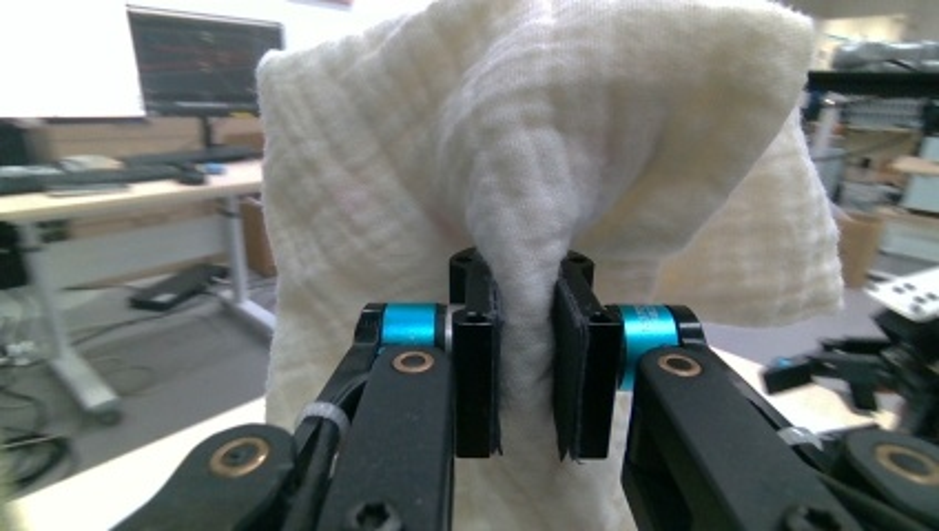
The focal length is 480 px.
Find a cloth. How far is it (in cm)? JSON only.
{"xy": [532, 175], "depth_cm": 9.2}
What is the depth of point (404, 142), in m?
0.123
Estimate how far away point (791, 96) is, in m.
0.090
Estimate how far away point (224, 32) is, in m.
1.576
